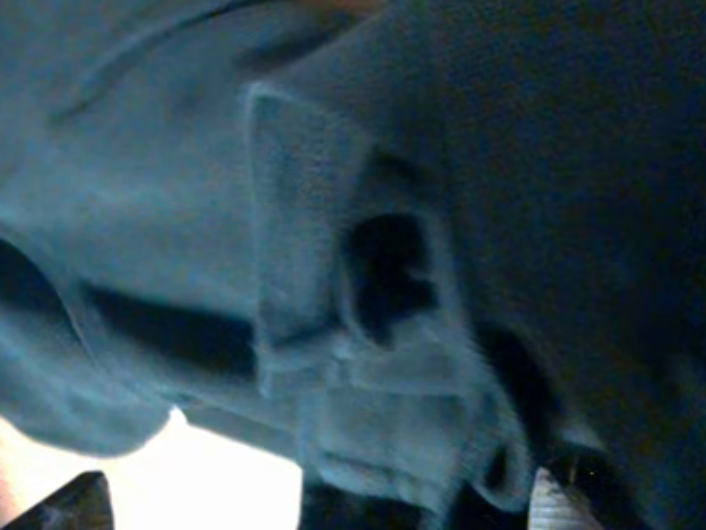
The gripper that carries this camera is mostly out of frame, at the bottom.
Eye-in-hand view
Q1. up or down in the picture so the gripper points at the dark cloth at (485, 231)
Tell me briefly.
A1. Should be up.

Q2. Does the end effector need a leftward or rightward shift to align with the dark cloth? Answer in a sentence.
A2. It's right for the dark cloth.

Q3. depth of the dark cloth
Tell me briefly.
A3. Maybe 0.107 m.

